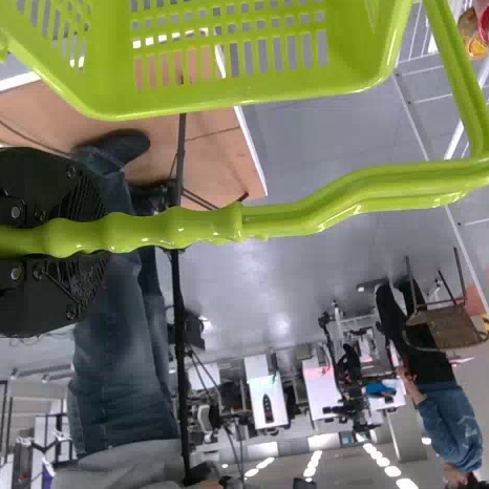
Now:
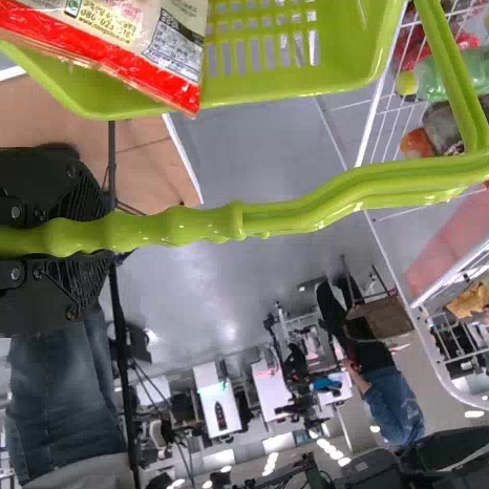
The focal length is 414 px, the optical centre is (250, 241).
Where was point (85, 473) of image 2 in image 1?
[137, 455]
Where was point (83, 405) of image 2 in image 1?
[138, 387]
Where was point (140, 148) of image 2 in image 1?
[208, 136]
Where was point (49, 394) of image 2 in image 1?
[108, 373]
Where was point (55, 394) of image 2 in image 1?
[113, 374]
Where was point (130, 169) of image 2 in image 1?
[197, 157]
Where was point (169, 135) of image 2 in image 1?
[238, 125]
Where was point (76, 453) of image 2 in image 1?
[129, 434]
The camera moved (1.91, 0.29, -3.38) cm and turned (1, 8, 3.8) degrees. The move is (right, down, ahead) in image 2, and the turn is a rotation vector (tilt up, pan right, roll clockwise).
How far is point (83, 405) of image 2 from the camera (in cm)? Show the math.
In image 1: (138, 387)
Lens distortion: small
With the camera's turn undone = (138, 387) rotated by (-1, -8, -3.8) degrees = (83, 412)
Disparity in y = 412 − 405 = 7 px, too small to triangulate
Depth ≈ 104.1 cm
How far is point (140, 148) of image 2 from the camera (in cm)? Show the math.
In image 1: (208, 136)
Lens distortion: small
With the camera's turn undone = (208, 136) rotated by (-1, -8, -3.8) degrees = (142, 146)
Disparity in x = 142 − 140 = 2 px, too small to triangulate
Depth ≈ 142.7 cm
